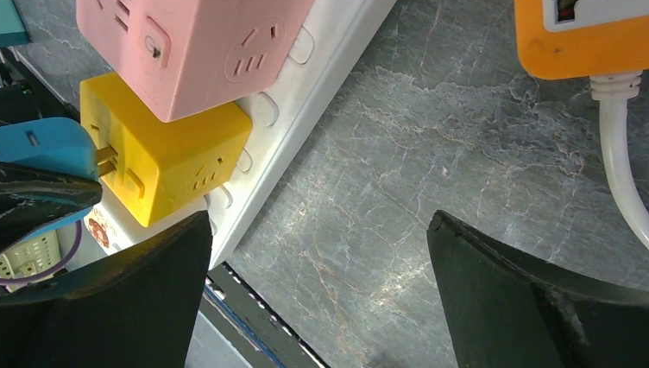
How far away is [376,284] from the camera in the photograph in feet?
0.809

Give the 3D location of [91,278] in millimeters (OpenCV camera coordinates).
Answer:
(-51, 21, 82)

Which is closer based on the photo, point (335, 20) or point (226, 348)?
point (335, 20)

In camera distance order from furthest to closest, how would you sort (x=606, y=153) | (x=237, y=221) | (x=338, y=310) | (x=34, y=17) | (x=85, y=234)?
(x=85, y=234) → (x=34, y=17) → (x=338, y=310) → (x=237, y=221) → (x=606, y=153)

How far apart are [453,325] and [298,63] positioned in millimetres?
122

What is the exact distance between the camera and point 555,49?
10.9cm

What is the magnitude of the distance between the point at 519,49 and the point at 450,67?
0.045m

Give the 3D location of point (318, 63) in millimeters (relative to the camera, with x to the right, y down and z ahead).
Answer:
(-2, -52, 161)

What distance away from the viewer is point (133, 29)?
125mm

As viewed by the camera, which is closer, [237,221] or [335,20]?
[335,20]

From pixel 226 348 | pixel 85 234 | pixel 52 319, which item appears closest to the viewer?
pixel 52 319

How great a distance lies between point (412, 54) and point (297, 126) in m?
0.064

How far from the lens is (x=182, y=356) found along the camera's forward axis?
12.0cm

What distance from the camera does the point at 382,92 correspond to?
182mm

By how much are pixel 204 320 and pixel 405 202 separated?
34.2 cm

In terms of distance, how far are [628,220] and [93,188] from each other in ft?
0.716

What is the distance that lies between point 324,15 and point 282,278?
22.0 centimetres

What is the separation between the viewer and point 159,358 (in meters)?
0.102

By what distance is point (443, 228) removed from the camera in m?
0.132

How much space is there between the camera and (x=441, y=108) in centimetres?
16.8

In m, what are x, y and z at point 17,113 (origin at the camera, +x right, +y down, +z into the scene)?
(-0.341, -0.078, 0.408)

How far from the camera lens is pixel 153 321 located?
0.098 m

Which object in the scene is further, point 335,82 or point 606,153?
point 335,82
